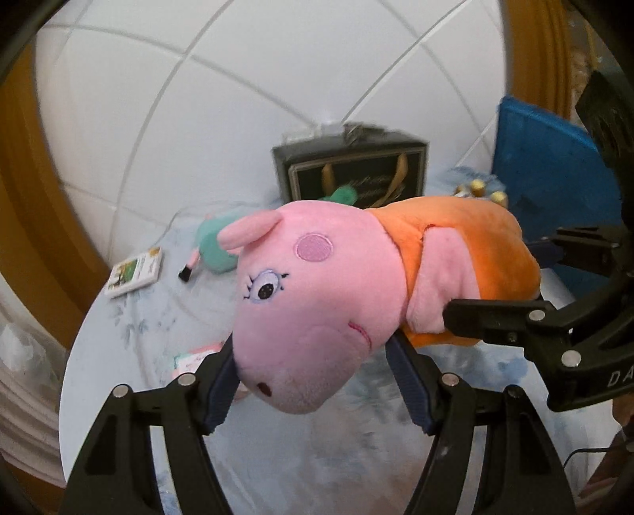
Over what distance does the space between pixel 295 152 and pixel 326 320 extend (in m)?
0.33

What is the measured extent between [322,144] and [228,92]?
0.842ft

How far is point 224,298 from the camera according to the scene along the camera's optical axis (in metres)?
0.39

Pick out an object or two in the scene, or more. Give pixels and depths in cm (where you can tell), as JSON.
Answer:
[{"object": "pink card", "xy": [193, 359]}, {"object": "small booklet", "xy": [135, 273], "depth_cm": 42.0}, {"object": "big pink pig plush", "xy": [317, 300], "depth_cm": 9.5}, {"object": "round table", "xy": [130, 317], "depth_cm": 37.1}, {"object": "blue panel", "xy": [554, 175]}]

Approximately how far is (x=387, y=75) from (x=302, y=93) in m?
0.23

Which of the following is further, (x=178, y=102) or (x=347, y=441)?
(x=178, y=102)

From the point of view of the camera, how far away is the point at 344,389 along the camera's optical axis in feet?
0.87

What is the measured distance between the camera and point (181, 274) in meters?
0.37

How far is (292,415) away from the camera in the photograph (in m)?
0.25

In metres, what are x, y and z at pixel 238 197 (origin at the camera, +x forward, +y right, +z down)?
(0.568, -0.189, -0.173)

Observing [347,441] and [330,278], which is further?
[347,441]

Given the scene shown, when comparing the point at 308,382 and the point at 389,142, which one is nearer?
the point at 308,382

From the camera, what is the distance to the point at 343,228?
4.44 inches

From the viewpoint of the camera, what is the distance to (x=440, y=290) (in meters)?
0.10

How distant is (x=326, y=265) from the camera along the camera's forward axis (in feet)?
0.33

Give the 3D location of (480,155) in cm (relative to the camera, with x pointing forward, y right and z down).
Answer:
(67.6, 61.1, -41.3)

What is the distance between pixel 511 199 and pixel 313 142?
0.43 meters

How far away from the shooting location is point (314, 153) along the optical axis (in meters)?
0.34
